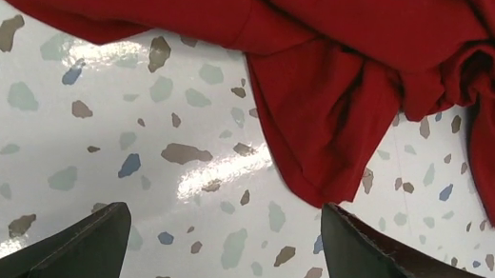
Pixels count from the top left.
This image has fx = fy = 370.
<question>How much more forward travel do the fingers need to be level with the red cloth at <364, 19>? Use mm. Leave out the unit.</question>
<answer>110</answer>
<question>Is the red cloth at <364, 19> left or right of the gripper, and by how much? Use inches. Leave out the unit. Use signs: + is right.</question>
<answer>3.0</answer>
